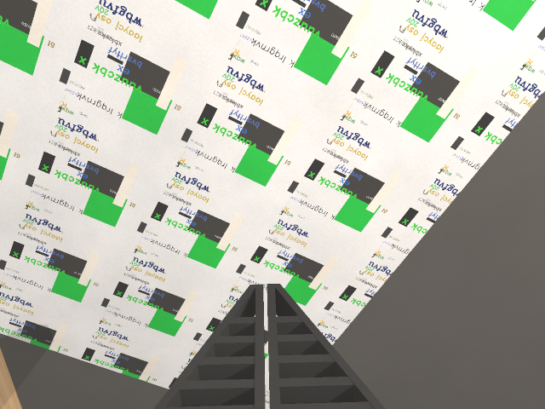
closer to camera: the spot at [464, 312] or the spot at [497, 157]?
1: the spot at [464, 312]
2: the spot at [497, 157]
2: the spot at [497, 157]
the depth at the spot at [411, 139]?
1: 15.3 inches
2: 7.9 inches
2: 7.9 inches
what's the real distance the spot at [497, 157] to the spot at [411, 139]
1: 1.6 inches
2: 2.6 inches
1: 1.6 inches
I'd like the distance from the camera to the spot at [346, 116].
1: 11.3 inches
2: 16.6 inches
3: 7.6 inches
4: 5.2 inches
3: 7.6 inches
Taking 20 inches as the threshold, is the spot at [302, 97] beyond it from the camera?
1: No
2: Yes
1: No
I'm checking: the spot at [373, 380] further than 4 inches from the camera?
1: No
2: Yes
2: Yes
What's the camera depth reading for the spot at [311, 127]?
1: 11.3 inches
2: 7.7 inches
2: 7.7 inches
